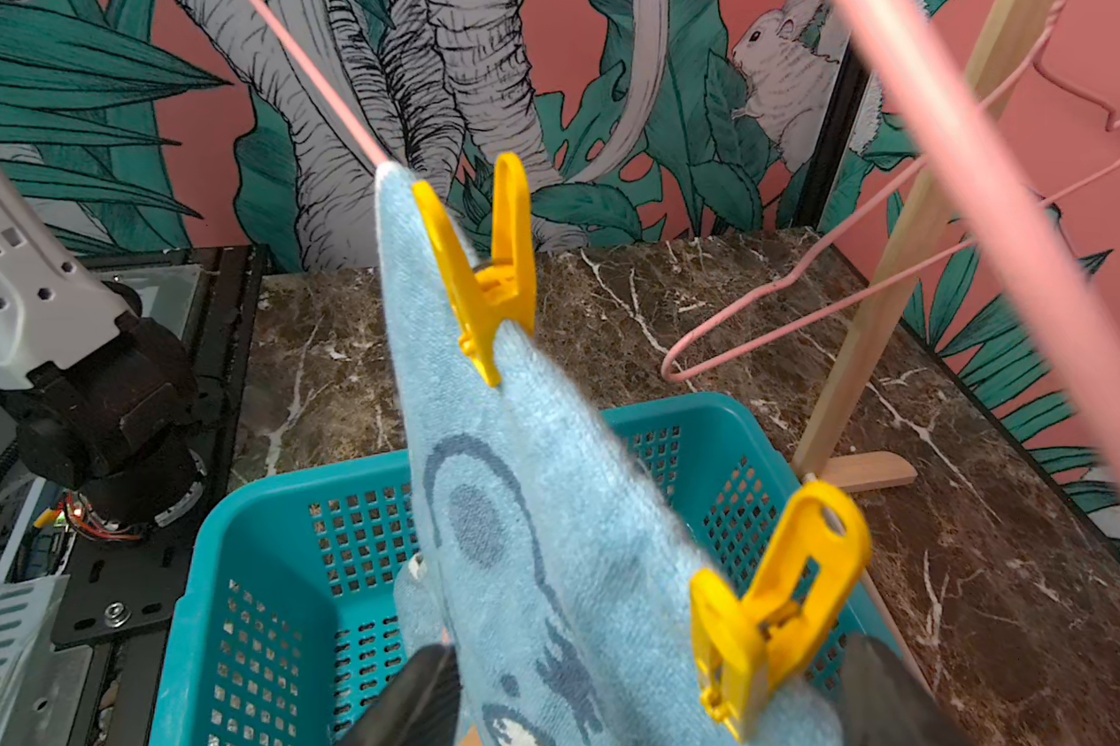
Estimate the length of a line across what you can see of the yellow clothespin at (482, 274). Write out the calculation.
Real size ≈ 2.2 cm
Edge pixels: (446, 286), (533, 260)
Size in pixels = √((533 − 446)² + (286 − 260)²) = 91 px
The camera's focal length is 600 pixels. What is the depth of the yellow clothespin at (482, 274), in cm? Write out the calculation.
Distance = focal length × real size ÷ size in pixels = 600 × 2.2 ÷ 91 = 14.5 cm
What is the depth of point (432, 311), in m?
0.17
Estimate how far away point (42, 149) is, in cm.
55.4
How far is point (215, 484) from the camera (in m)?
0.46
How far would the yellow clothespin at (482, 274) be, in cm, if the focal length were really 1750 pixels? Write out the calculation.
Distance = focal length × real size ÷ size in pixels = 1750 × 2.2 ÷ 91 = 42.3 cm
